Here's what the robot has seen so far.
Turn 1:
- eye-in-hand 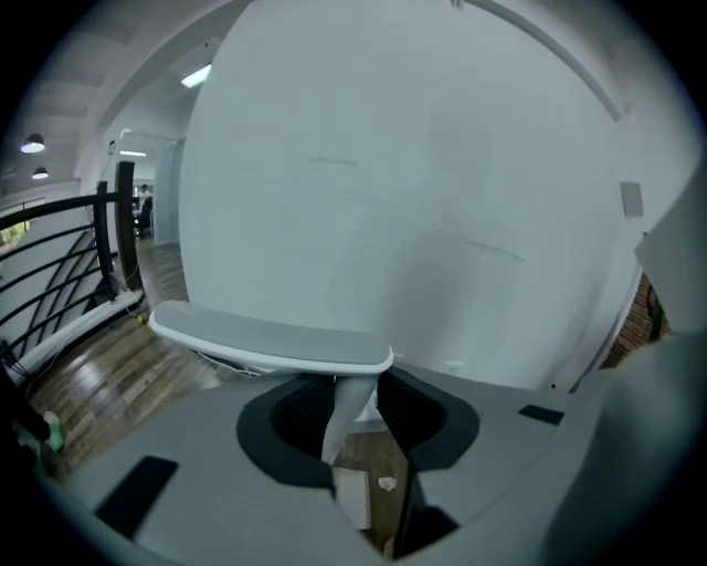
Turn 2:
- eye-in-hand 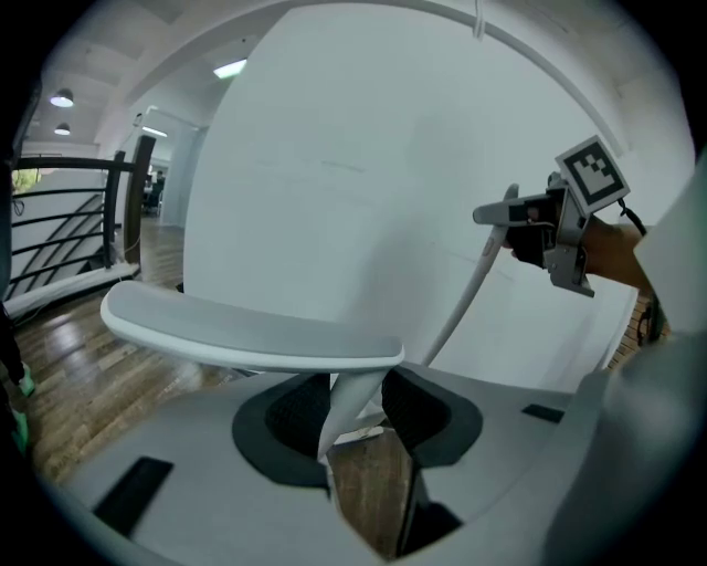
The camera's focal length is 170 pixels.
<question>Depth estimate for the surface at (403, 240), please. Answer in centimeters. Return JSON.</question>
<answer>{"estimate_cm": 48.7}</answer>
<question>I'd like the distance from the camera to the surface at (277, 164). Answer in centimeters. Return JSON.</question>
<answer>{"estimate_cm": 46.5}</answer>
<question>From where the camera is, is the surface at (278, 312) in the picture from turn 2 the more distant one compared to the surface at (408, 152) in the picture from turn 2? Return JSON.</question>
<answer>{"estimate": true}</answer>
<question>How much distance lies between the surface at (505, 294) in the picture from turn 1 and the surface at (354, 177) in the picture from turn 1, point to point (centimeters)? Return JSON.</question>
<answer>{"estimate_cm": 64.6}</answer>
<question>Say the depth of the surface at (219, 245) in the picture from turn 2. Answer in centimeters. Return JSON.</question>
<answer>{"estimate_cm": 55.8}</answer>
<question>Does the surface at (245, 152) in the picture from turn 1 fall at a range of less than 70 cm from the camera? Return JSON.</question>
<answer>{"estimate": true}</answer>
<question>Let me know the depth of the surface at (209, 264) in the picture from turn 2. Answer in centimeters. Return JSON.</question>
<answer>{"estimate_cm": 58.4}</answer>
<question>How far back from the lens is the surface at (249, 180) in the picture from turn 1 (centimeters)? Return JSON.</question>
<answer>{"estimate_cm": 43.8}</answer>
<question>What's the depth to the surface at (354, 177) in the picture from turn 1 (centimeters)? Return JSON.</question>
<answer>{"estimate_cm": 41.9}</answer>
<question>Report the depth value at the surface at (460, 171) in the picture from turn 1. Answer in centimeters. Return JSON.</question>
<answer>{"estimate_cm": 38.1}</answer>
